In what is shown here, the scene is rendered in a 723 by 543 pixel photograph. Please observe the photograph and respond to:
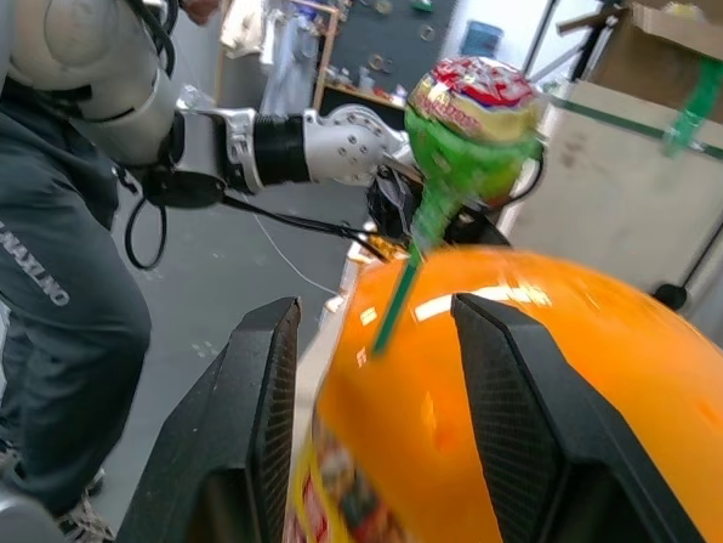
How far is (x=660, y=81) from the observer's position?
910 mm

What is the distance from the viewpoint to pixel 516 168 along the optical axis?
0.104 m

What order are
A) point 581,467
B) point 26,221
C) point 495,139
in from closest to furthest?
point 581,467, point 495,139, point 26,221

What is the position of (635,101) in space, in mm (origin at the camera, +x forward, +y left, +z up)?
(892, -512, 318)

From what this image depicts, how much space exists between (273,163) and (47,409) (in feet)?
2.059

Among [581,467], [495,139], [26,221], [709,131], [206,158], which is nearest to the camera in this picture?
[581,467]

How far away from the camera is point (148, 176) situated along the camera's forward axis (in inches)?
14.49

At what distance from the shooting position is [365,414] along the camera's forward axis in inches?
4.72

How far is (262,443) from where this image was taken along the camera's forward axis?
2.44 inches

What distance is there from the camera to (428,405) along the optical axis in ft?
0.352

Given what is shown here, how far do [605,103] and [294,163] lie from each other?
0.759 meters

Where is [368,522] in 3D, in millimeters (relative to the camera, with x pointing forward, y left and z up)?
(121, -2, -64)

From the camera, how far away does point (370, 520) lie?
0.395 ft

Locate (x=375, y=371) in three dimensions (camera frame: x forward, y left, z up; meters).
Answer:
(0.118, -0.003, -0.025)

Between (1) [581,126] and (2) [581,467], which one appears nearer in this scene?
(2) [581,467]

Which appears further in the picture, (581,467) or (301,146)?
(301,146)

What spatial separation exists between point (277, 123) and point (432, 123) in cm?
30.0

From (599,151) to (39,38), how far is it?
3.001 ft

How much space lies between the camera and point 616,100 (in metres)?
0.894

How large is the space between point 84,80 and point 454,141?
0.250m

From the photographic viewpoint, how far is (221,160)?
0.375 metres

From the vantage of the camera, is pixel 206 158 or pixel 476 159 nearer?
pixel 476 159
